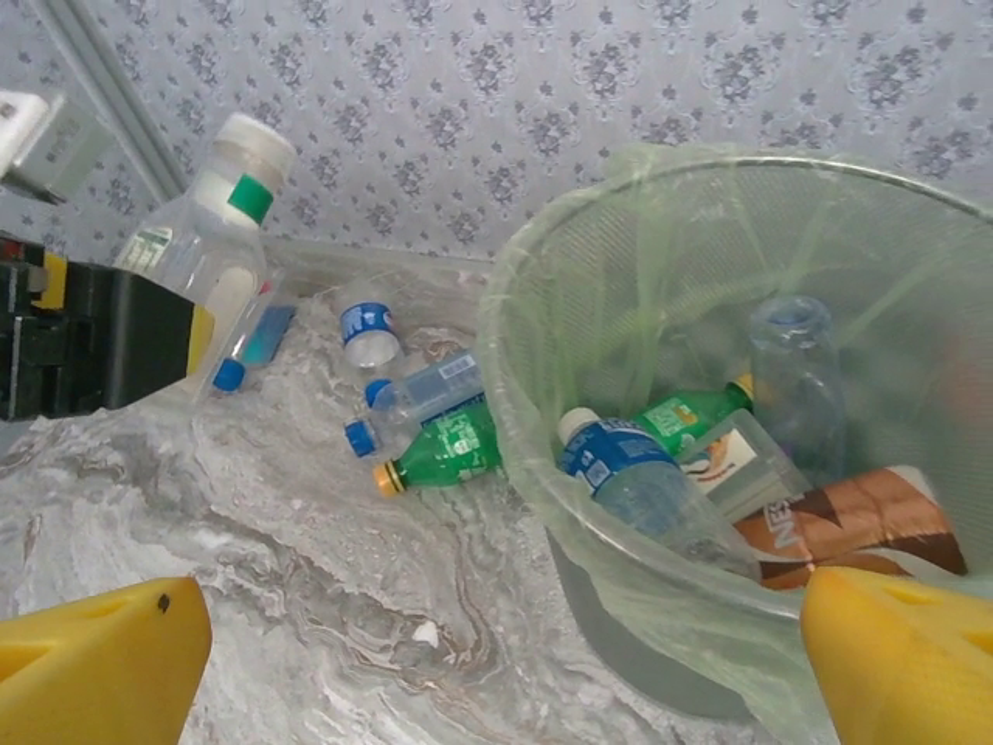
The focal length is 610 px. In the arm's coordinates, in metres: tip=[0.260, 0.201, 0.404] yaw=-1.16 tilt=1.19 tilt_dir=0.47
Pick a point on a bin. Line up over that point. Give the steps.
Bin: pixel (622, 295)
Where the gripper would land: below the picture
Error right in the picture ≈ 0.054 m
Error up in the picture ≈ 0.257 m
Picture right, in the arm's axes = (cos(yaw), sin(yaw)) = (cos(-1.16), sin(-1.16)) = (0.399, -0.917)
Picture up, in the arm's axes = (-sin(yaw), cos(yaw)) = (0.917, 0.399)
Move = error right × picture right + error up × picture up = 0.054 × (0.399, -0.917) + 0.257 × (0.917, 0.399) = (0.257, 0.053) m
New position = tip + move = (0.260, 0.201) + (0.257, 0.053) = (0.517, 0.254) m
Length of the move = √(0.257² + 0.053²) = 0.262 m
Lined up already (within 0.02 m)? 0.262 ≥ 0.02, so no
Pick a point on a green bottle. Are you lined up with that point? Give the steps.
Green bottle: pixel (453, 449)
Where the gripper would land: below the picture
Error right in the picture ≈ -0.087 m
Error up in the picture ≈ 0.264 m
Picture right, in the arm's axes = (cos(yaw), sin(yaw)) = (cos(-1.16), sin(-1.16)) = (0.399, -0.917)
Picture up, in the arm's axes = (-sin(yaw), cos(yaw)) = (0.917, 0.399)
Move = error right × picture right + error up × picture up = -0.087 × (0.399, -0.917) + 0.264 × (0.917, 0.399) = (0.207, 0.185) m
New position = tip + move = (0.260, 0.201) + (0.207, 0.185) = (0.467, 0.386) m
Length of the move = √(0.207² + 0.185²) = 0.278 m
Lined up (within 0.02 m)? 0.278 ≥ 0.02, so no
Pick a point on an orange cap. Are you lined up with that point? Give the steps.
Orange cap: pixel (388, 480)
Where the gripper would land: below the picture
Error right in the picture ≈ -0.147 m
Error up in the picture ≈ 0.249 m
Picture right, in the arm's axes = (cos(yaw), sin(yaw)) = (cos(-1.16), sin(-1.16)) = (0.399, -0.917)
Picture up, in the arm's axes = (-sin(yaw), cos(yaw)) = (0.917, 0.399)
Move = error right × picture right + error up × picture up = -0.147 × (0.399, -0.917) + 0.249 × (0.917, 0.399) = (0.170, 0.234) m
New position = tip + move = (0.260, 0.201) + (0.170, 0.234) = (0.430, 0.435) m
Length of the move = √(0.170² + 0.234²) = 0.289 m
Lined up (within 0.02 m)? 0.289 ≥ 0.02, so no
